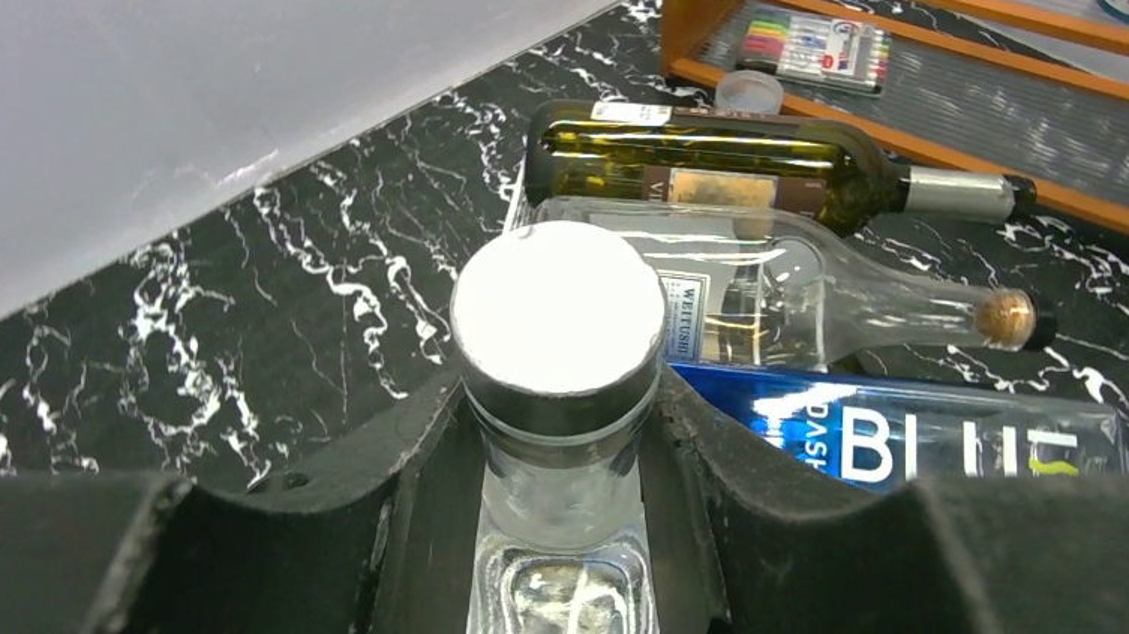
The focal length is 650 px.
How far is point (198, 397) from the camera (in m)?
0.49
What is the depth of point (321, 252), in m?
0.58
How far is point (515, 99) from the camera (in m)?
0.69
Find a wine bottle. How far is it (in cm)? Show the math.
Position in the image: (619, 150)
Edge pixels: (527, 147), (1034, 196)
Size in the image = √((1034 − 527)² + (196 − 147)²) = 509 px
Physical size ≈ 29.1 cm
Distance from the camera = focal length × physical size / size in the image = 650 × 29.1 / 509 = 37.2 cm
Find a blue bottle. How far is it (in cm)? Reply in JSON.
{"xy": [879, 432], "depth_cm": 26.6}
